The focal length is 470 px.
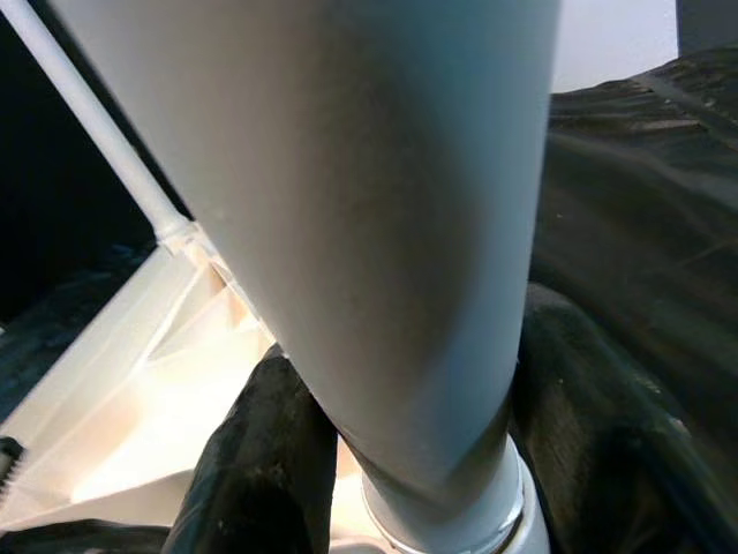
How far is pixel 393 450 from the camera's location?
6.5cm

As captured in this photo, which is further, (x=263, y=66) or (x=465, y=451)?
(x=465, y=451)

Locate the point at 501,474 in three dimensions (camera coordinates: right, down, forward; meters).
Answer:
(0.022, 0.034, 0.077)

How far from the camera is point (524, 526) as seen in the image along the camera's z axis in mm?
83

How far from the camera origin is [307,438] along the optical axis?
62mm

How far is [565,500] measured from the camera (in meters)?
0.06

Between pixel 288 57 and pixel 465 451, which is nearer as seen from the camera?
pixel 288 57

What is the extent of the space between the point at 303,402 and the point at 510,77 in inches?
1.89

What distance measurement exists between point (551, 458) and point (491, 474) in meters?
0.02

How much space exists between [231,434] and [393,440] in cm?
2.2

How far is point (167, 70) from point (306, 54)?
0.01 metres

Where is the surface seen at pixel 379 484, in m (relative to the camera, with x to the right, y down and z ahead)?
(0.002, 0.034, 0.073)

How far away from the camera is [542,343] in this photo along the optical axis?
6.5 cm

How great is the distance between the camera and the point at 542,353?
64 millimetres

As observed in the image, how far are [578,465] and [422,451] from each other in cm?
2.0

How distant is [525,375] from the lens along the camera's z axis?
0.218ft

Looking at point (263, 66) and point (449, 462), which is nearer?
point (263, 66)

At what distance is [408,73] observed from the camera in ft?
0.15

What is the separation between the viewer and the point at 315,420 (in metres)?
0.06

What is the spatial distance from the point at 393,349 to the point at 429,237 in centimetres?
1.5

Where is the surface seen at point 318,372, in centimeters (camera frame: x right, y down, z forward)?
(-0.6, 1.3, 6.0)
